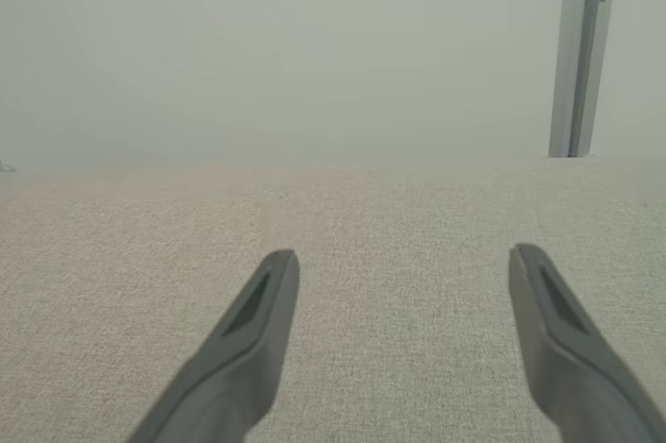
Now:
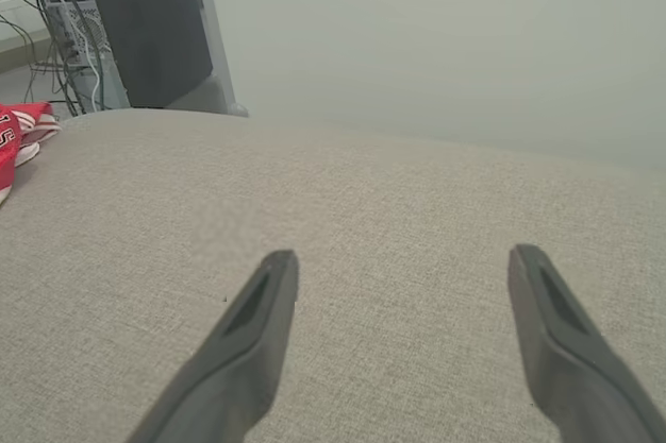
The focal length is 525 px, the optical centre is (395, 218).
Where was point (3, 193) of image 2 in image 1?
out of view
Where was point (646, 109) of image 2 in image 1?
[385, 114]
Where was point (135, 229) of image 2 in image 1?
out of view
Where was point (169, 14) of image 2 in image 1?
out of view
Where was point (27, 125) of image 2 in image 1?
out of view
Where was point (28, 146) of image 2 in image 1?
out of view
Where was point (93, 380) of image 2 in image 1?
out of view
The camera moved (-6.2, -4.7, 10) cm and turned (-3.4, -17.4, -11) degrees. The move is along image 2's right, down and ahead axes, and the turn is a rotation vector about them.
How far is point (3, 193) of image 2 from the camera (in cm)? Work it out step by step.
Match in image 1: out of view, so can't triangulate
Depth by eye ≈ 41.7 cm
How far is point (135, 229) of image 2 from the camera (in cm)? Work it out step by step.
Match in image 1: out of view, so can't triangulate
Depth by eye ≈ 36.4 cm
